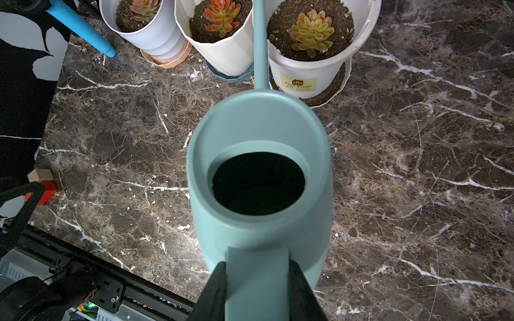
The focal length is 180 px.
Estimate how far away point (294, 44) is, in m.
0.286
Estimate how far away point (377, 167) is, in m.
0.349
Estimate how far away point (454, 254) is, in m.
0.321
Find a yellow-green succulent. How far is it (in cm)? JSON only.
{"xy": [311, 33], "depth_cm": 26.7}
